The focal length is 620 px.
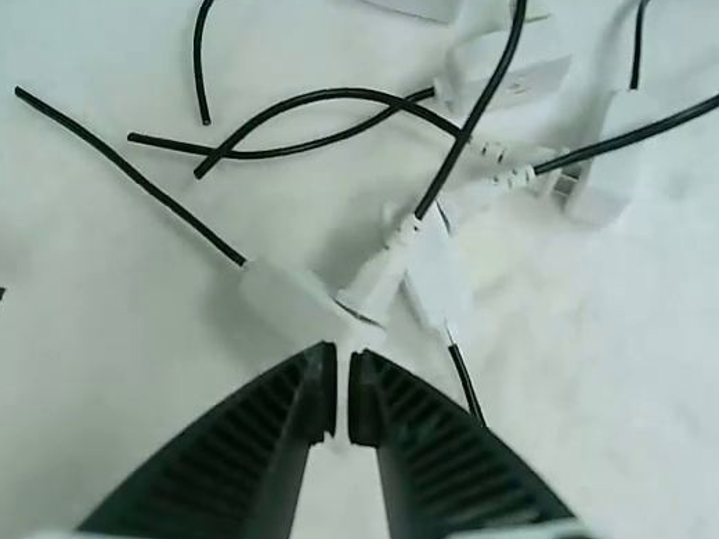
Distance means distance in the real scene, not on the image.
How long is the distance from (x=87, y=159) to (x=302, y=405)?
188 millimetres

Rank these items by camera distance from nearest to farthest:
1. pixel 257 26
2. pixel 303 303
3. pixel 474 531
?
pixel 474 531 < pixel 303 303 < pixel 257 26

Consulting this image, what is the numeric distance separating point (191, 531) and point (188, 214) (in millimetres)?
177

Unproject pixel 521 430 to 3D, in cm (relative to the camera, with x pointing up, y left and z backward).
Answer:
(-5.8, -5.9, -22.4)

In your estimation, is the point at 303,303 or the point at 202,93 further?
the point at 202,93

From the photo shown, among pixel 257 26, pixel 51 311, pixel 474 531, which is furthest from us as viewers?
pixel 257 26

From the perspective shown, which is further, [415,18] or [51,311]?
[415,18]

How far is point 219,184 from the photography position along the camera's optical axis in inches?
10.07

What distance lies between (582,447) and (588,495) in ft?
0.054

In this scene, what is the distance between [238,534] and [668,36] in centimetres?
28.7

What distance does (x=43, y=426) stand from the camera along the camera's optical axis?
22.6 centimetres

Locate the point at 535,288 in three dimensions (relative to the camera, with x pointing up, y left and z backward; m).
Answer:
(-0.007, -0.069, -0.241)

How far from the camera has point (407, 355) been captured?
232 millimetres

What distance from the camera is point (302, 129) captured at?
263mm

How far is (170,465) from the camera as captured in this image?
96 millimetres

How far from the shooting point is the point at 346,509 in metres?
0.216

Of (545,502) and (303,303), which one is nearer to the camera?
(545,502)

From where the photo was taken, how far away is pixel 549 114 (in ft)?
0.872

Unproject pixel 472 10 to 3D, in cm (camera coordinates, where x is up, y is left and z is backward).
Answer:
(11.8, -5.1, -28.3)

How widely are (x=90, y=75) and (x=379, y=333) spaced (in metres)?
0.173

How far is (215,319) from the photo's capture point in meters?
0.238

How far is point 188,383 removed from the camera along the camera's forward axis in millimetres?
230
